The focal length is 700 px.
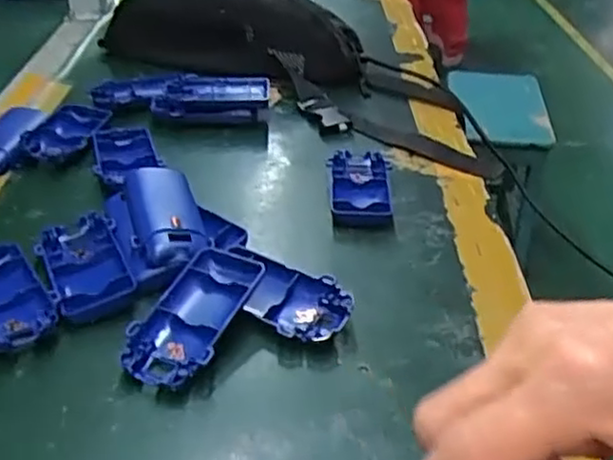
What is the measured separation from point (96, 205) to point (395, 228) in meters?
0.218

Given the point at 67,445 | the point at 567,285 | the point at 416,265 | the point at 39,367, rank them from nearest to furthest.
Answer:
1. the point at 67,445
2. the point at 39,367
3. the point at 416,265
4. the point at 567,285

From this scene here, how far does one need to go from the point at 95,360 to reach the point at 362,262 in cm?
18.6

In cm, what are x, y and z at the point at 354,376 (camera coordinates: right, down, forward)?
(2.6, 8.0, 38.1)

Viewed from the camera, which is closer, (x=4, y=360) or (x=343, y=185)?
(x=4, y=360)

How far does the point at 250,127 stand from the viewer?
0.654m

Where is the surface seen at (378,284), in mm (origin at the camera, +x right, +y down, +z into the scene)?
(47, 35, 454)

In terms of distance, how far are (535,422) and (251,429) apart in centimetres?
19.2

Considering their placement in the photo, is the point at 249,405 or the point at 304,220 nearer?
the point at 249,405

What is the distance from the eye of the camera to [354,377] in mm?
380

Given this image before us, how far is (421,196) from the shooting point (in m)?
0.552

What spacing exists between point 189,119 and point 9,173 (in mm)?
162

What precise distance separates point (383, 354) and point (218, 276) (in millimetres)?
110

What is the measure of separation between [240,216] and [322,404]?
0.191 metres

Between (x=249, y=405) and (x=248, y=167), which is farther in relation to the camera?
(x=248, y=167)

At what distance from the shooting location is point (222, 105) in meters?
0.648

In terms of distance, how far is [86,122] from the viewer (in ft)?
2.094

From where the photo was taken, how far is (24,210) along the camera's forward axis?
20.46 inches

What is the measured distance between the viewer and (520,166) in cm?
157.2

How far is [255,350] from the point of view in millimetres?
390

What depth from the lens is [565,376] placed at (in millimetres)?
186

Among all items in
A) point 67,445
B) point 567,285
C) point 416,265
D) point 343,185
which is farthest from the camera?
point 567,285

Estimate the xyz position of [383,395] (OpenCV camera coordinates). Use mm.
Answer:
(41, 88, 370)
